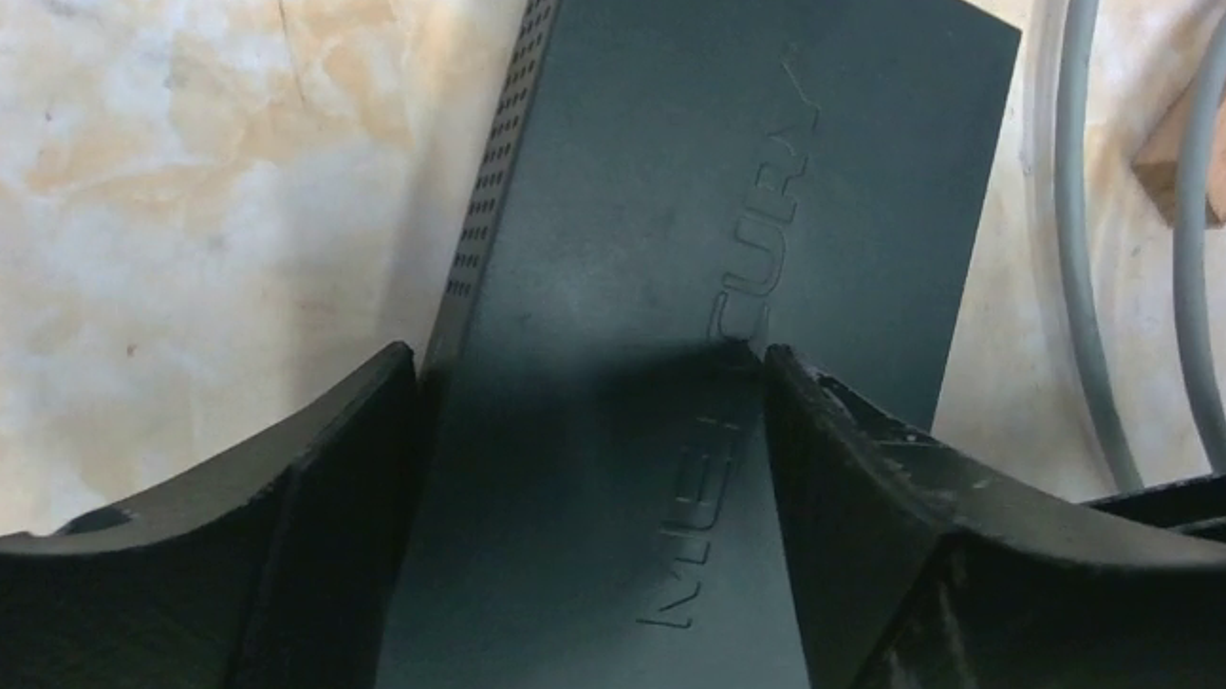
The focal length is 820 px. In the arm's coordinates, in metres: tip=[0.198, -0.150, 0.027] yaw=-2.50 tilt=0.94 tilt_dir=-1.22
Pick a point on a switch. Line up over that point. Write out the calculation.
Switch: pixel (729, 185)
Spot straight below the gripper: (596, 366)
Gap right in the image ~ 0.022 m
Gap up in the image ~ 0.032 m
Image right, in the arm's axes = (cos(yaw), sin(yaw)) = (cos(-2.50), sin(-2.50)) = (-0.801, -0.598)
Image up, in the arm's axes = (-sin(yaw), cos(yaw)) = (0.598, -0.801)
Move = gap right * image right + gap up * image up = 0.022 * (-0.801, -0.598) + 0.032 * (0.598, -0.801) = (0.002, -0.039) m
Target = tip + move = (0.198, -0.150) + (0.002, -0.039) = (0.200, -0.189) m
Length of the move = sqrt(0.002**2 + (-0.039)**2) = 0.039 m
Already lined up (within 0.02 m)? 0.039 >= 0.02, so no
